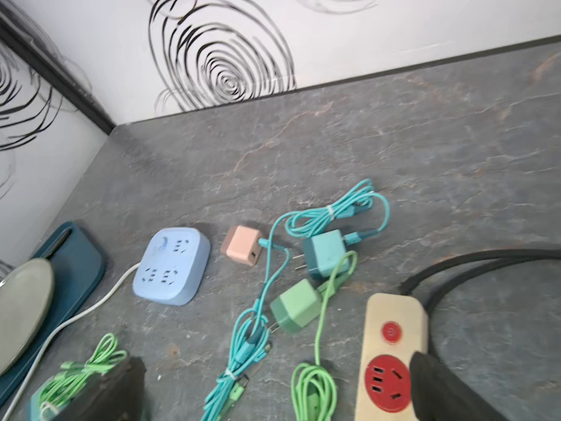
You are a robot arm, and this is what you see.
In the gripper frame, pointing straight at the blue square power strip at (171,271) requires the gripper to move down.
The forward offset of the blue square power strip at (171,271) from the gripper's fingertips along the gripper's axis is 23.1 centimeters.
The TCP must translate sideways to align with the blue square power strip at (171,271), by 14.4 centimeters to the left.
